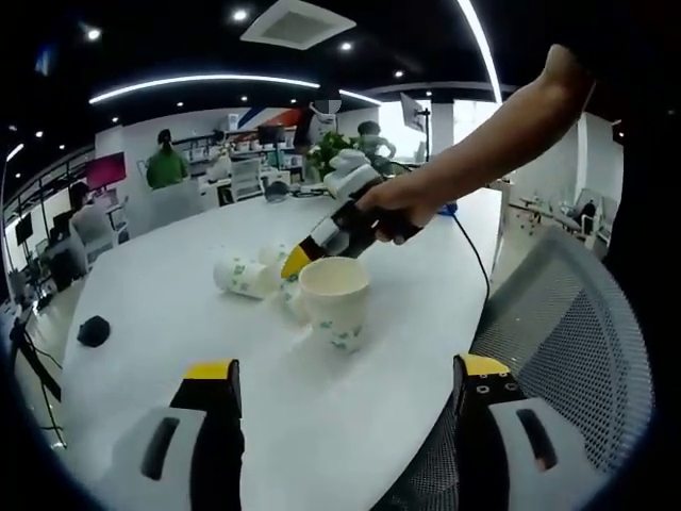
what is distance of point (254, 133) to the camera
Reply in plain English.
4.75 meters.

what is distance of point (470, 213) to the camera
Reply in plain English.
0.81 meters.

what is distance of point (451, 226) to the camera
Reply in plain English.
0.66 meters.

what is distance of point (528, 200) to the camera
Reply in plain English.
3.38 meters.

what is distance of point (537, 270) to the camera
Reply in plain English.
0.24 meters.

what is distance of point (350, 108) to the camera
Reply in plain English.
5.59 meters.

